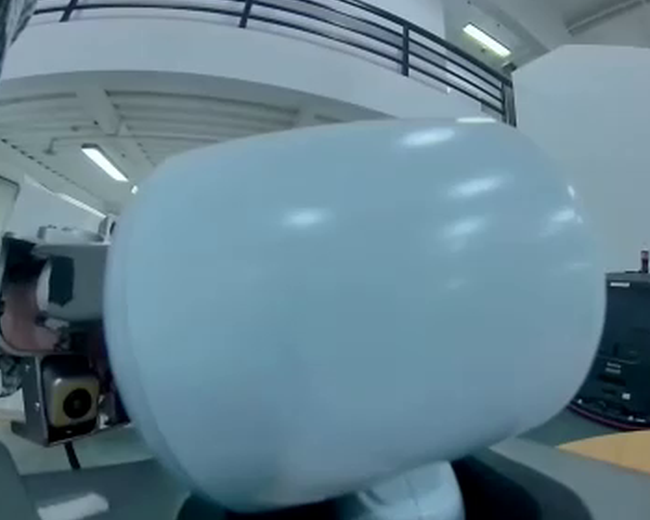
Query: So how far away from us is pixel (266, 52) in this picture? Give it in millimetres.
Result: Approx. 1780 millimetres
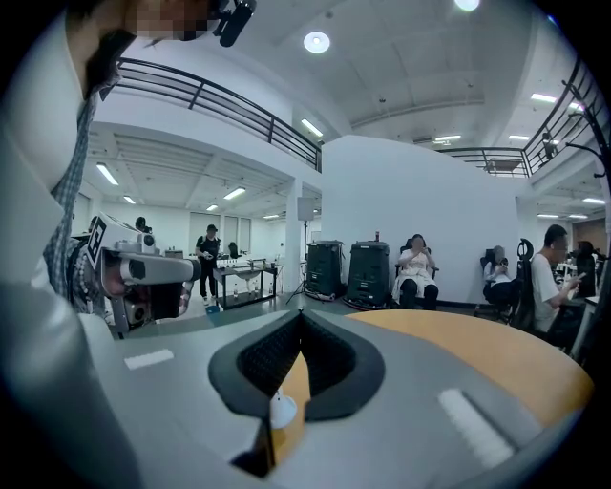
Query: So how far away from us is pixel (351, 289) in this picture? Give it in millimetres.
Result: Approx. 1986 millimetres
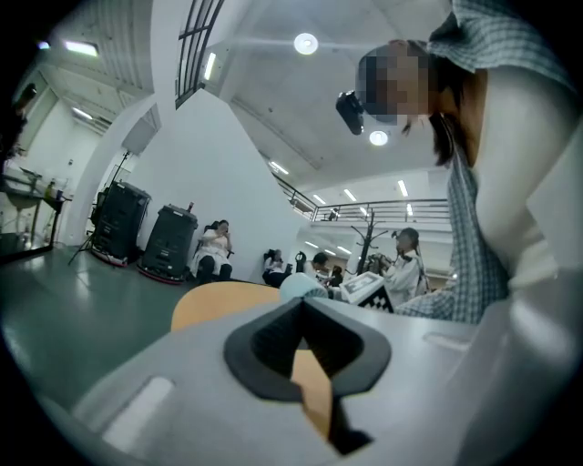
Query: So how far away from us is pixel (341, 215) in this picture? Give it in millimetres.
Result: Approx. 5714 millimetres
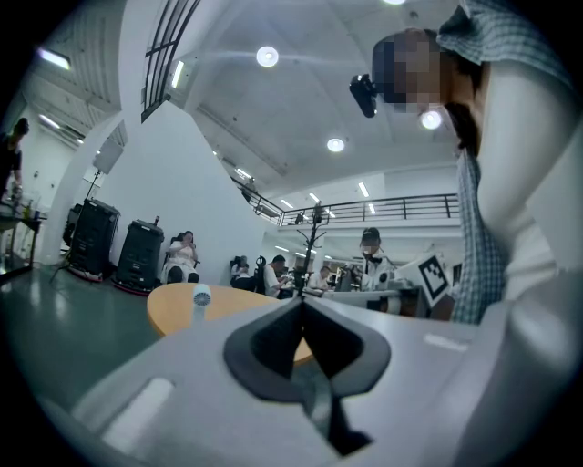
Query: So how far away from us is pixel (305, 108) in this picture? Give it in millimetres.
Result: Approx. 3397 millimetres
